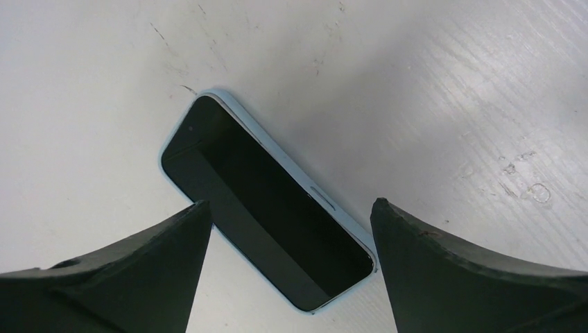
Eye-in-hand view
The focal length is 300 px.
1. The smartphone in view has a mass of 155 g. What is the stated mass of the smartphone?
155 g
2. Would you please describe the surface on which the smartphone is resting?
It is resting on a flat, pale surface with scuffs and marks.
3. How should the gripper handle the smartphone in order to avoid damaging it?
It should grip the phone gently by its long side edges and avoid pressing on the screen.
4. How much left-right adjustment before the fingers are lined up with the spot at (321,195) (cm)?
Right by 1.8 centimetres
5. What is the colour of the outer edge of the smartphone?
Light blue
